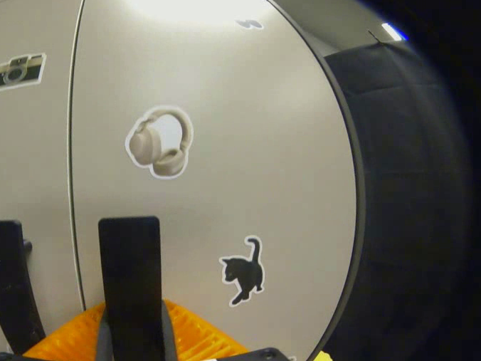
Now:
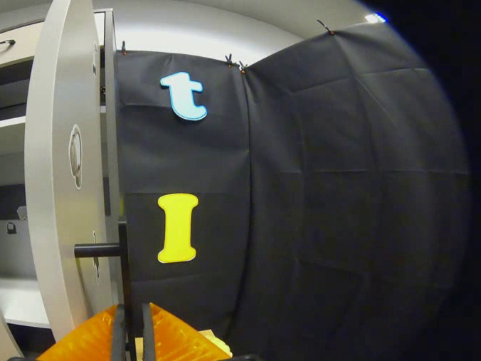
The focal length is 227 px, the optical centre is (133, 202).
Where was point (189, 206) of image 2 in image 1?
hidden
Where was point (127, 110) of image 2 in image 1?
hidden
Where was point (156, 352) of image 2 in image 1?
on the gripper
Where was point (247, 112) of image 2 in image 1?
hidden
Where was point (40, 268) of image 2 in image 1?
moved
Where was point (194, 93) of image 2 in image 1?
hidden
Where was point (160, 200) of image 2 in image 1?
hidden
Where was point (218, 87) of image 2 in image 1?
hidden
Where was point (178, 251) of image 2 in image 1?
hidden
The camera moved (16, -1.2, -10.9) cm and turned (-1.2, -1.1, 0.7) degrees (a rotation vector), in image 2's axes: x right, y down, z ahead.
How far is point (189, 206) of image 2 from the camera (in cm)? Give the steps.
Same point in image 1: hidden, so can't triangulate
Depth by eye ≈ 83.8 cm
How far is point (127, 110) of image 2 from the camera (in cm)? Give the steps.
Same point in image 1: hidden, so can't triangulate
Depth by eye ≈ 78.9 cm
